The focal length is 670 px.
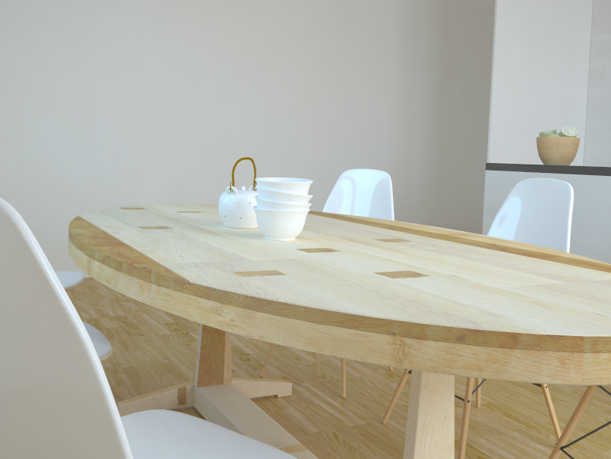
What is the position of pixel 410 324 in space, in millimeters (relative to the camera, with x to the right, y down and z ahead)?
(143, 130, 926)

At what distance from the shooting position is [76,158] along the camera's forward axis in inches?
188

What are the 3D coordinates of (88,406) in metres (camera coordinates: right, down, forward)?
(-0.23, 0.18, 0.70)

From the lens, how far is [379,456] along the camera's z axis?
2188mm

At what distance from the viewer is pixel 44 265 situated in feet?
2.16

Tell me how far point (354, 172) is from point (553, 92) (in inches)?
102

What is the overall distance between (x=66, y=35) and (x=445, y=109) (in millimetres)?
3446

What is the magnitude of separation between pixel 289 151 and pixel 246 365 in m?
2.83

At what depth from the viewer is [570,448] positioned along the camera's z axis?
232cm

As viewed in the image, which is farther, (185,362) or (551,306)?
(185,362)

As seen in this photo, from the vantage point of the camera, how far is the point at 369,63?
584cm

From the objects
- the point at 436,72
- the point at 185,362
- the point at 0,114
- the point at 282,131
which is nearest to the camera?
the point at 185,362

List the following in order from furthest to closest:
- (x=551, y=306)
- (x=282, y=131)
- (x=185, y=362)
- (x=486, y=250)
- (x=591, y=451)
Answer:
(x=282, y=131)
(x=185, y=362)
(x=591, y=451)
(x=486, y=250)
(x=551, y=306)

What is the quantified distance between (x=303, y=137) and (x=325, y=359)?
2.80 m

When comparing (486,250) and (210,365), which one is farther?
(210,365)

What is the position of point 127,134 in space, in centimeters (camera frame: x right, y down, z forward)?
(-133, -71, 492)

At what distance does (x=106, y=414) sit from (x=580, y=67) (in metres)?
5.21

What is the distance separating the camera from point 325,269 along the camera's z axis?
4.32 ft

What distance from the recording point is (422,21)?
19.8ft

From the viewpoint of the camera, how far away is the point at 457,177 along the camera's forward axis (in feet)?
21.1

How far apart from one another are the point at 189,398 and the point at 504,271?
1.48 metres

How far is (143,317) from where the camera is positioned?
12.5 ft

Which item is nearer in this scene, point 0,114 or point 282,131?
point 0,114
